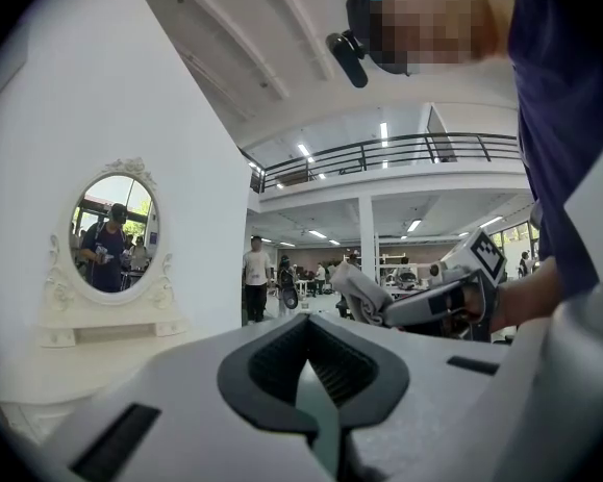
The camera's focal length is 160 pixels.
lens-to-spot at pixel (x=316, y=261) distance: 20.4 ft.
the spot at pixel (x=351, y=245) depth estimate: 18.9 ft.
farther from lens, the spot at pixel (x=400, y=283) or the spot at pixel (x=265, y=143): The spot at pixel (x=265, y=143).
the spot at pixel (x=329, y=154) camera distance: 11.0 ft.
depth reading for the spot at pixel (x=321, y=159): 11.1 ft.
the spot at pixel (x=291, y=171) depth value: 12.4 ft.
